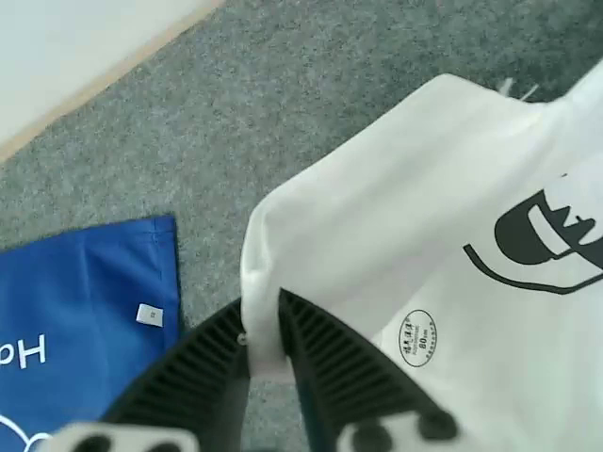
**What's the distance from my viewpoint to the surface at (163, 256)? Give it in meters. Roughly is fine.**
0.31 m

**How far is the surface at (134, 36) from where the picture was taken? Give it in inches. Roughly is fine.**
13 in

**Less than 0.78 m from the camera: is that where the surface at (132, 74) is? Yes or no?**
Yes

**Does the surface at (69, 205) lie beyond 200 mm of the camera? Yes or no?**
Yes

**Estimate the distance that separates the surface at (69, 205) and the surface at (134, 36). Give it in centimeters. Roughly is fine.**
14 cm

